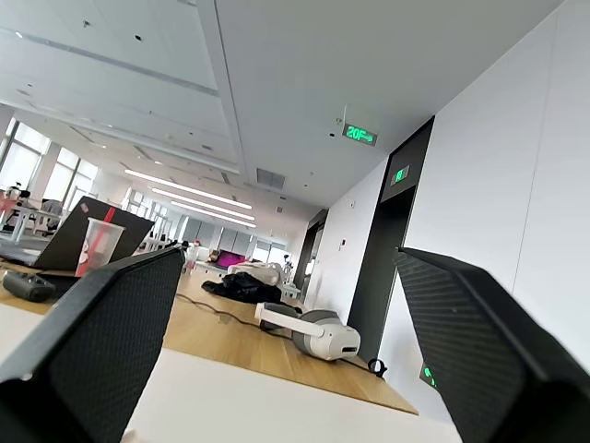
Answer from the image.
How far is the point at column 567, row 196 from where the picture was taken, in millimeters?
1098 mm or so.

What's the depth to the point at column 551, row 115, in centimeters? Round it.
It's 129 cm away.

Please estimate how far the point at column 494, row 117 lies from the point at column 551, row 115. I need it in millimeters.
432 mm

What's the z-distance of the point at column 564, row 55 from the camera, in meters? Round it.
Depth: 1.30 m.

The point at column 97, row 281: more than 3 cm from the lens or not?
yes

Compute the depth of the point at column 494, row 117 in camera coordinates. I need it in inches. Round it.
I'd say 66 in.

